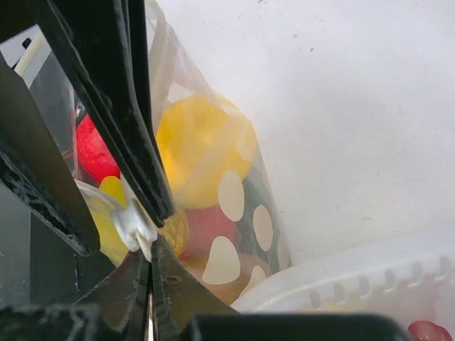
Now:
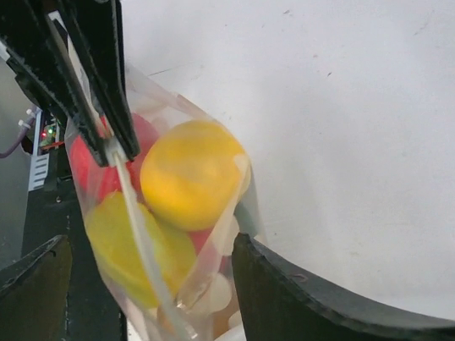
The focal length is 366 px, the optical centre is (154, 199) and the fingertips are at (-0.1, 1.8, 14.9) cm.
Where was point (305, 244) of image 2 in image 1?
[314, 216]
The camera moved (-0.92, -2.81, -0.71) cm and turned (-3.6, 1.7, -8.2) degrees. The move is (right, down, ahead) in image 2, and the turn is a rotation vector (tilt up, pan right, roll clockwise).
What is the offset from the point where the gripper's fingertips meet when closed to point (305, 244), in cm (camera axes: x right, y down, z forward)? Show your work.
Same point in image 1: (314, 216)
Lens distortion: small
With the camera's turn undone = (314, 216) rotated by (3.6, -1.7, 8.2) degrees = (298, 215)
Shift in y = 215 - 244 = -29 px
Pixels from centre = 215 - 199 = 16 px
Depth = (focal length * move down - pixels from centre * move ahead) / shift = (366 * (-2.81) - 16 * (-0.71)) / (-29) = (-1028.46 - (-11.36)) / (-29) = -1017.1 / (-29) = 35.1 cm
Right of the camera = (x - centre x) * depth / focal length = (305 - 154) * 35.1 / 366 = 14.5 cm
Down from the camera = (y - centre y) * depth / focal length = (244 - 199) * 35.1 / 366 = 4.3 cm
From the fingertips = (right, down, depth) - fingertips = (14.5, 4.3, 35.1) - (-0.1, 1.8, 14.9) = (14.6, 2.5, 20.2) cm
Would the fingertips close on that exact spot? no
